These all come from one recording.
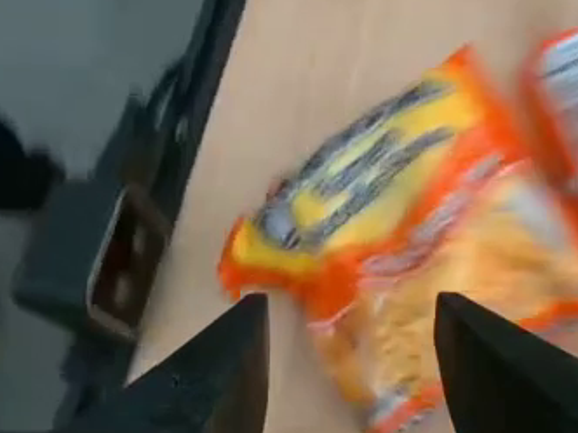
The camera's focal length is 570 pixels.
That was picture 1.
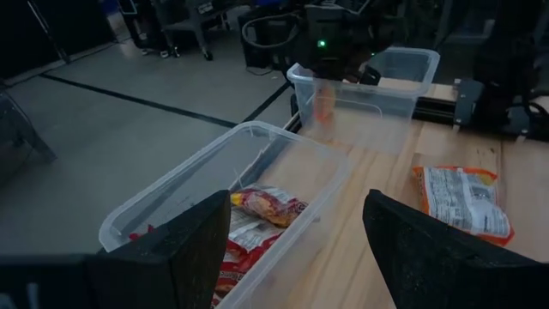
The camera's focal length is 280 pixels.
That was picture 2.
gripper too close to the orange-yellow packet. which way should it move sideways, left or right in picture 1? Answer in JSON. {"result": "left"}
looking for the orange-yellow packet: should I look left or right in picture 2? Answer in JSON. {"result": "right"}
